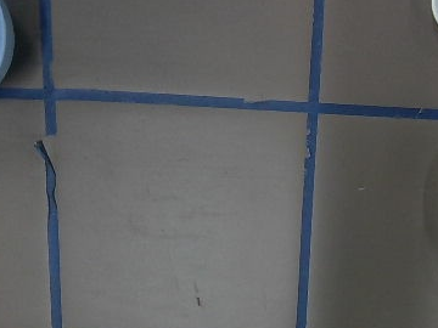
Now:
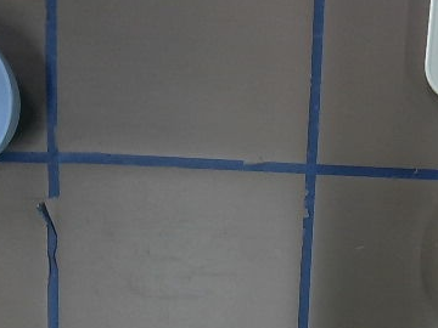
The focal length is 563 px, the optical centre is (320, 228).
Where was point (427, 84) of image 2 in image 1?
[433, 19]
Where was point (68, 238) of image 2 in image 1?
[68, 177]
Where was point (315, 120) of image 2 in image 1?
[318, 56]
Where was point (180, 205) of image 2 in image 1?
[180, 144]
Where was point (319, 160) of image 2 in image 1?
[321, 99]
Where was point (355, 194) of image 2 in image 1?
[358, 134]
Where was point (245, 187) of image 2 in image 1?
[245, 126]
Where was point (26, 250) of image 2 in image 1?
[25, 189]
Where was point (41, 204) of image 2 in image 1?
[39, 142]
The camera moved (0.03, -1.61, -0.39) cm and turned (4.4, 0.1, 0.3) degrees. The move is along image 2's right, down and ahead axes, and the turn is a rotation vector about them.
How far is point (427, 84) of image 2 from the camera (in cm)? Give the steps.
Same point in image 1: (433, 19)
Lens distortion: small
Corrected for the turn = (433, 19) rotated by (-4.4, -0.1, -0.3) degrees = (428, 66)
Shift in y = 66 - 84 = -18 px
Pixels from centre = 66 - 228 = -162 px
Depth = (focal length × move down - pixels from centre × move ahead) / shift = (563 × (-1.61) - (-162) × (-0.39)) / (-18) = (-906.43 - 63.18) / (-18) = -969.61 / (-18) = 53.9 cm
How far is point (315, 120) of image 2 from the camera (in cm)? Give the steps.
Same point in image 1: (318, 56)
Lens distortion: small
Corrected for the turn = (318, 56) rotated by (-4.4, -0.1, -0.3) degrees = (316, 102)
Shift in y = 102 - 120 = -18 px
Pixels from centre = 102 - 228 = -126 px
Depth = (focal length × move down - pixels from centre × move ahead) / shift = (563 × (-1.61) - (-126) × (-0.39)) / (-18) = (-906.43 - 49.14) / (-18) = -955.57 / (-18) = 53.1 cm
